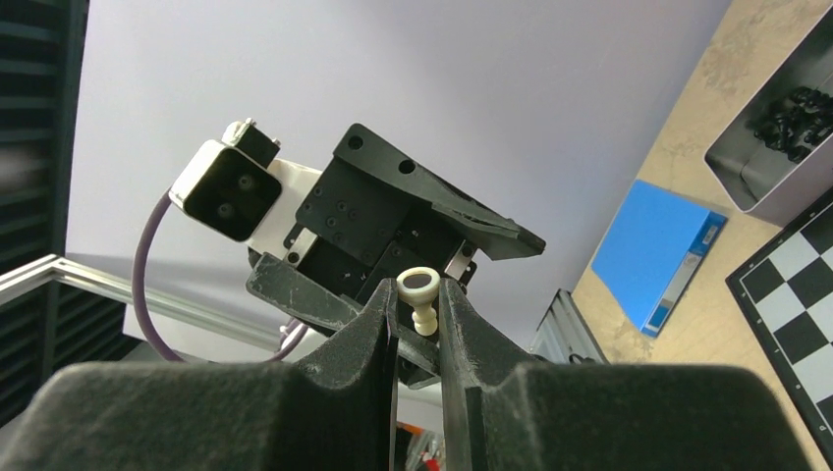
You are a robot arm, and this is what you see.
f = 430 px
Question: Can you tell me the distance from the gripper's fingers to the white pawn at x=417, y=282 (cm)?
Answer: approx. 0.6 centimeters

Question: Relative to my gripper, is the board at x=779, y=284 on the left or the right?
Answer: right

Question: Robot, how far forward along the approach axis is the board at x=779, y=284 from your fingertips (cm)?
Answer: approx. 11.3 centimeters

